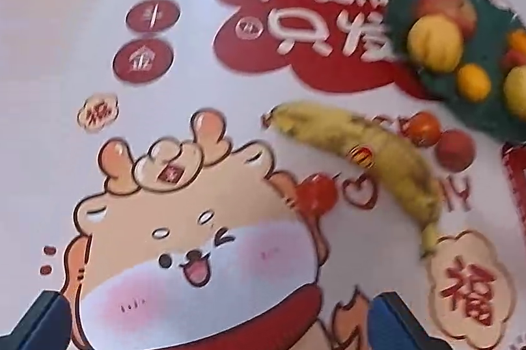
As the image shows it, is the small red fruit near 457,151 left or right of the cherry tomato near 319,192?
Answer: right
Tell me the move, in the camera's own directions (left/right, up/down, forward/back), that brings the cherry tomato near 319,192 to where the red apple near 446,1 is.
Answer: right by 154 mm, up by 182 mm and forward by 51 mm
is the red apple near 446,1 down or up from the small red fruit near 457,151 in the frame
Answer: up
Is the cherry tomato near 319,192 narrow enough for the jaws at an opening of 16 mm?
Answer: no
